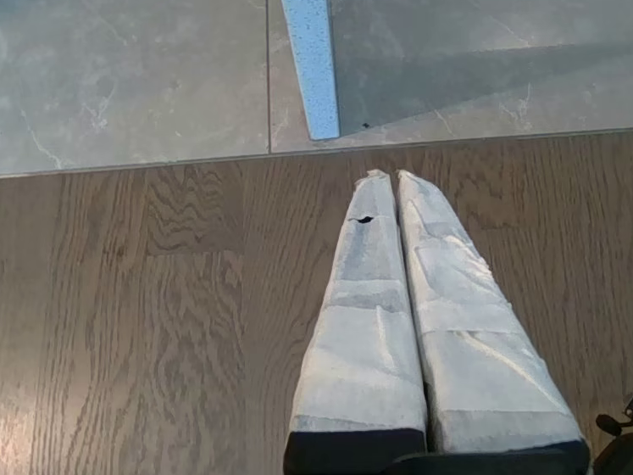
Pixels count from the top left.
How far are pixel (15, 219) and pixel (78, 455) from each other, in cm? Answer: As the crow flies, pixel (15, 219) to pixel (78, 455) is 33.0 centimetres.
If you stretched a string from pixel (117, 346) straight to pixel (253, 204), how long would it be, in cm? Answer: A straight line from pixel (117, 346) to pixel (253, 204) would be 25.2 centimetres long.
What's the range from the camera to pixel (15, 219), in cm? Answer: The distance from the camera to pixel (15, 219) is 78.3 centimetres.
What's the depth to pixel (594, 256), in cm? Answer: The estimated depth of pixel (594, 256) from the camera is 70.9 centimetres.
